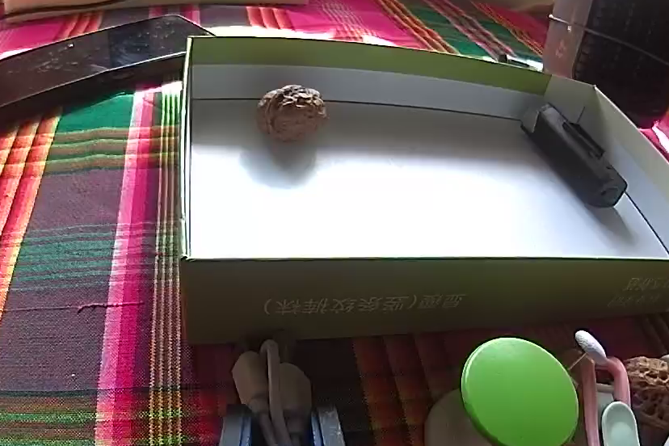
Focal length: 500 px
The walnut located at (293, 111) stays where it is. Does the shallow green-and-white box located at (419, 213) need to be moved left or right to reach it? Left
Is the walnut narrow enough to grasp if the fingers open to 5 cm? Yes
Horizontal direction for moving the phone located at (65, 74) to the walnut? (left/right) Right
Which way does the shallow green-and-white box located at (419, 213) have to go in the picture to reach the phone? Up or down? Up
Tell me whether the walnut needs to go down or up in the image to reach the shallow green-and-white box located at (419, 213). Down
